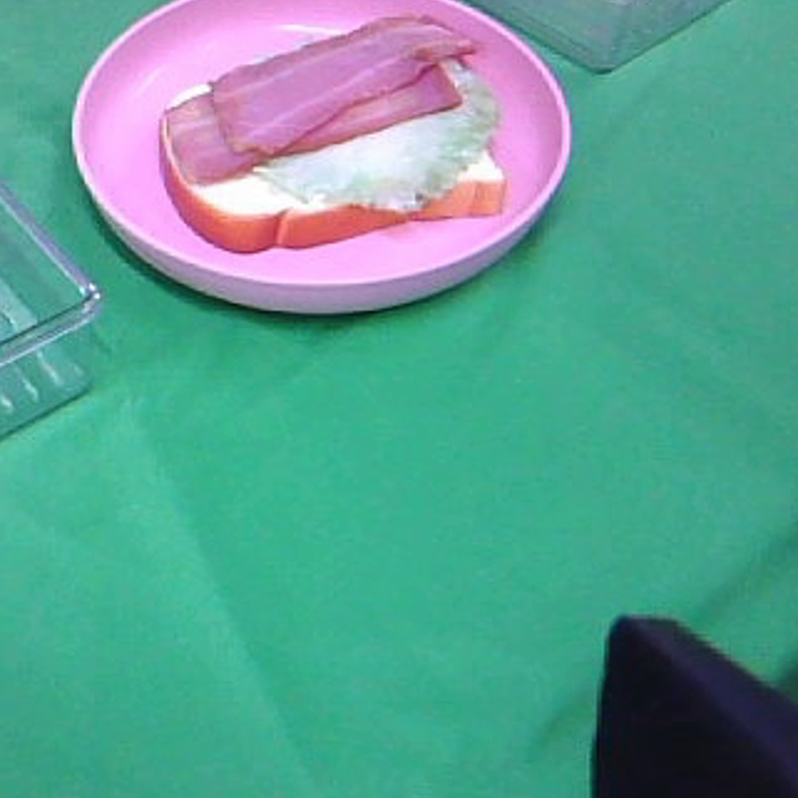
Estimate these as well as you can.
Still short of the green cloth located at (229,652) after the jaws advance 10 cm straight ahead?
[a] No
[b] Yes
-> b
